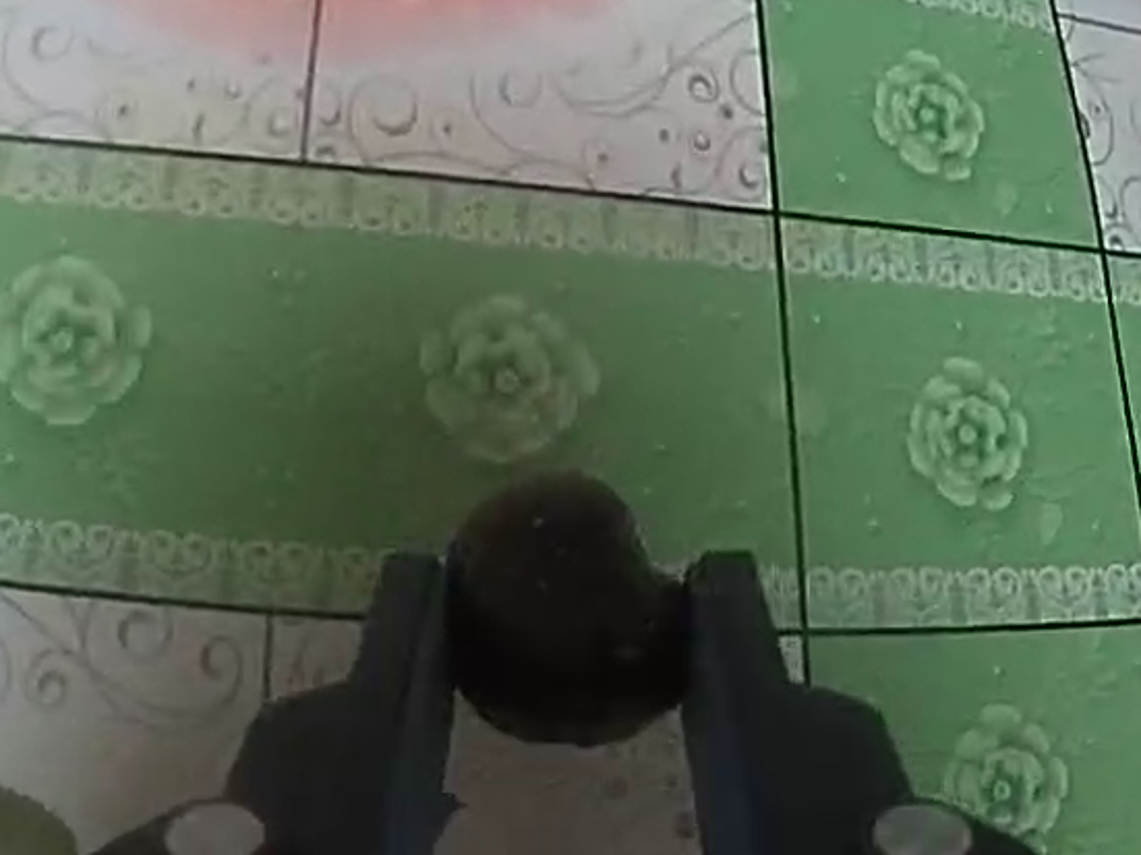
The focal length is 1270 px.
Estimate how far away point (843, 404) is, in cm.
17.2
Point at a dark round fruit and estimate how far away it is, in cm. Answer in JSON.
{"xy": [564, 632], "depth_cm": 10.7}
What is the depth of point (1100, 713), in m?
0.161
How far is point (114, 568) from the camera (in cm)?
14.3
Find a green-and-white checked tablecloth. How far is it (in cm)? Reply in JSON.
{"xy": [249, 290], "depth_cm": 16.1}
